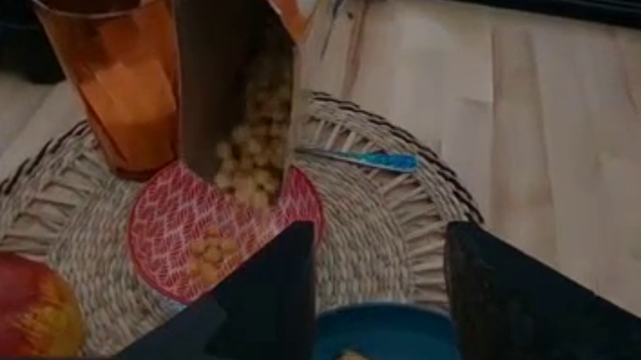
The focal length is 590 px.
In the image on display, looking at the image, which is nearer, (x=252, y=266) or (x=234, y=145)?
(x=252, y=266)

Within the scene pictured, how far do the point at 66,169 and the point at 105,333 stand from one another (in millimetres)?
152

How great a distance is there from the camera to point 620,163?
19.74 inches

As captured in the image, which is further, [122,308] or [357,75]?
[357,75]

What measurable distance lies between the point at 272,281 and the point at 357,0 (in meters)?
0.606

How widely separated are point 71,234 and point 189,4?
258 mm

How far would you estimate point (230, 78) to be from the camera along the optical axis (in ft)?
0.920

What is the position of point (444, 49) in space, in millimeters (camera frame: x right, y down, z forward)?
(127, -134, 594)

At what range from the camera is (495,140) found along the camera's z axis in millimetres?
512

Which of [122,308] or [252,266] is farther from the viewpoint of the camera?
[122,308]

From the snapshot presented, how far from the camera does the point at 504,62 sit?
23.05 inches

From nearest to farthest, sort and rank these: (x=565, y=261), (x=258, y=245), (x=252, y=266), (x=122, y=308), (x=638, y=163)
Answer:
(x=252, y=266), (x=258, y=245), (x=122, y=308), (x=565, y=261), (x=638, y=163)

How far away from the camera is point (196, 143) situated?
304 mm

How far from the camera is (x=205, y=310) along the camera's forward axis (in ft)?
0.236

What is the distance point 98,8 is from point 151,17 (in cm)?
7.1

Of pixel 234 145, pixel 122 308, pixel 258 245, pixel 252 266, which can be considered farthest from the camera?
pixel 122 308

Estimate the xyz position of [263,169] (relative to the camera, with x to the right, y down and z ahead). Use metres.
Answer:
(-0.029, -0.006, 0.306)

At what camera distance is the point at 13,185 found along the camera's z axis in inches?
17.78

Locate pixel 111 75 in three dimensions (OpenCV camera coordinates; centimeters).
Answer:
(-13.4, -6.8, 37.6)

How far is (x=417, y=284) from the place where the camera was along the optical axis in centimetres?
41.2

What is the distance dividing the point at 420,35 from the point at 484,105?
0.116 meters

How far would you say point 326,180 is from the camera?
0.469 m

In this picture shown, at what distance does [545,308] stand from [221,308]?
0.129 ft
